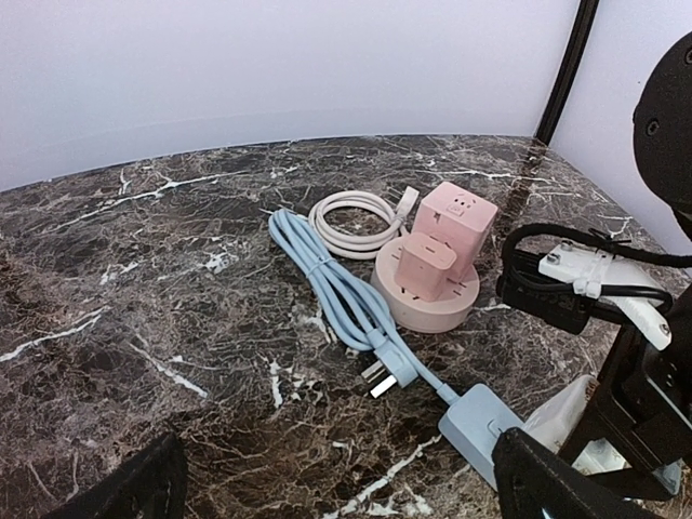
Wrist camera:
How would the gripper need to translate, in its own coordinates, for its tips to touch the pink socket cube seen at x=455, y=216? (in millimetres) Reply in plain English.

You'd move 94 millimetres right, 0 millimetres up and 223 millimetres forward.

